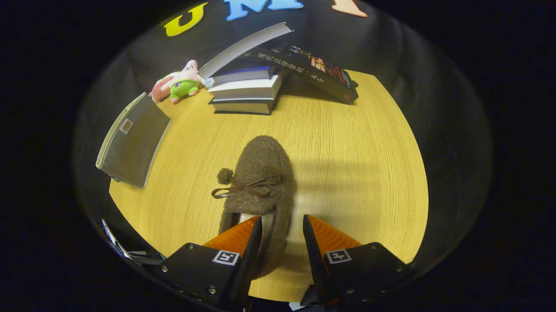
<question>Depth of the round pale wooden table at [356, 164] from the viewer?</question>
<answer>21.7cm</answer>
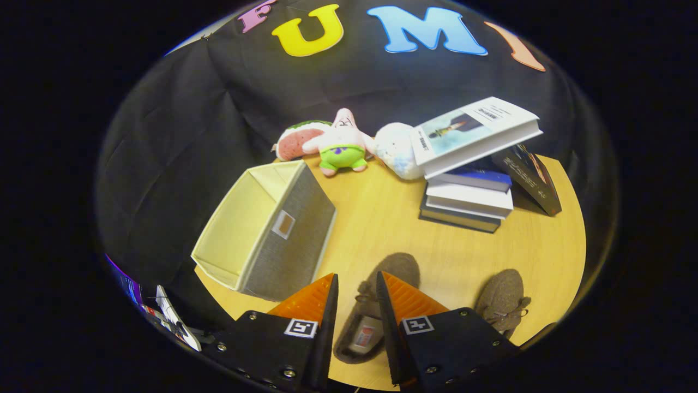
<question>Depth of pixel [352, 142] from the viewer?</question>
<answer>46.2cm</answer>
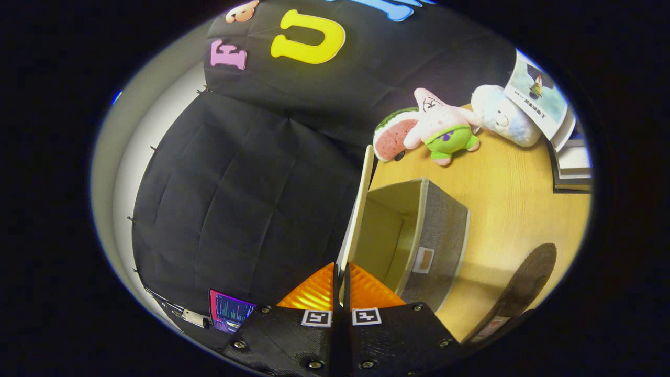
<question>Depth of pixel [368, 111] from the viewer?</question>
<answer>69.3cm</answer>
